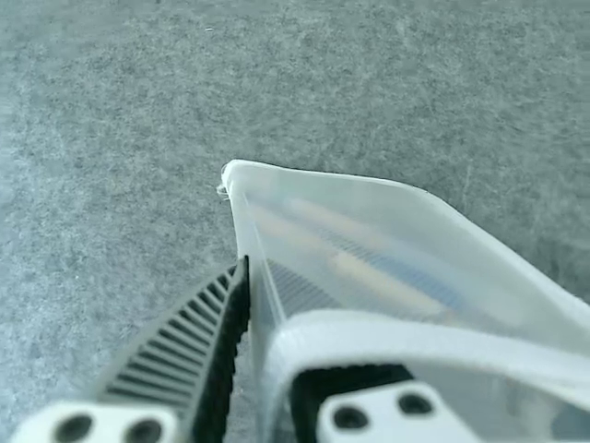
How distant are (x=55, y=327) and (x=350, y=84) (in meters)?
0.28

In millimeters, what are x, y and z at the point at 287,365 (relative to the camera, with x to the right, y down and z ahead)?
(-2, 30, 89)

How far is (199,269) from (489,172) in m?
0.23

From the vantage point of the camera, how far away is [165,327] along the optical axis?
0.10 meters

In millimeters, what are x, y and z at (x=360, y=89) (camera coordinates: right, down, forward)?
(54, -107, 336)

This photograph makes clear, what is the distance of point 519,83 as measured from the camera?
346 mm

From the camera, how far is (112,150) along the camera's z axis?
30.9 centimetres

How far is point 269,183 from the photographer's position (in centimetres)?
29.0

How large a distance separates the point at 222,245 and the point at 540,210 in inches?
9.30

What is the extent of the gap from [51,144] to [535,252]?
362mm

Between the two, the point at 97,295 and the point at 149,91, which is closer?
the point at 97,295

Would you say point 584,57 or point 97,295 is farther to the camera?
point 584,57

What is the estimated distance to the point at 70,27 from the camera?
1.116ft

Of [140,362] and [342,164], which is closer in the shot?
[140,362]

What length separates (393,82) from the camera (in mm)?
340

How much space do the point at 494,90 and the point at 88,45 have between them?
33.1cm

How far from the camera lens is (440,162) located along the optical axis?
1.050ft

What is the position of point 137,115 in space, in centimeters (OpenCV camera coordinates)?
(-11.9, -8.2, 31.8)

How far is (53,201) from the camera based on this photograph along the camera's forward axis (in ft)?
0.97

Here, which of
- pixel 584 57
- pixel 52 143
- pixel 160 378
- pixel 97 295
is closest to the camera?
pixel 160 378

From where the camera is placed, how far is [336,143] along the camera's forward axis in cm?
32.0

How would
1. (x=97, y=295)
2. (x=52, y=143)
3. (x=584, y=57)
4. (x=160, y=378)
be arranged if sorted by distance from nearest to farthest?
(x=160, y=378), (x=97, y=295), (x=52, y=143), (x=584, y=57)

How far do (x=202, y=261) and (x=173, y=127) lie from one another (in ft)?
0.35
